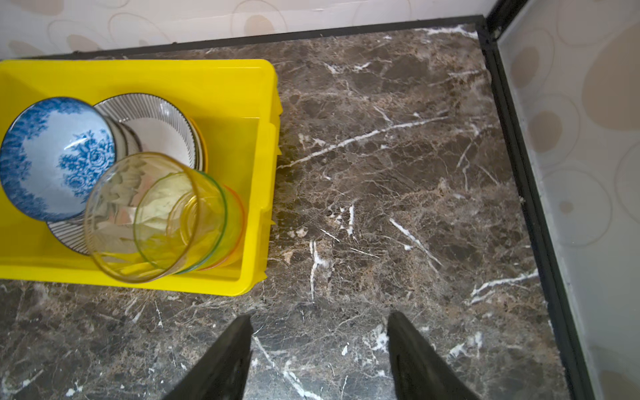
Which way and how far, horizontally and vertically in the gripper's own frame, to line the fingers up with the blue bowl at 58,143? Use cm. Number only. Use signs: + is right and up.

(-29.1, 2.5)

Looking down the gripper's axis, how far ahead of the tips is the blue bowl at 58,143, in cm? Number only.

19.3

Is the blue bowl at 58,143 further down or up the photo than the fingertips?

up

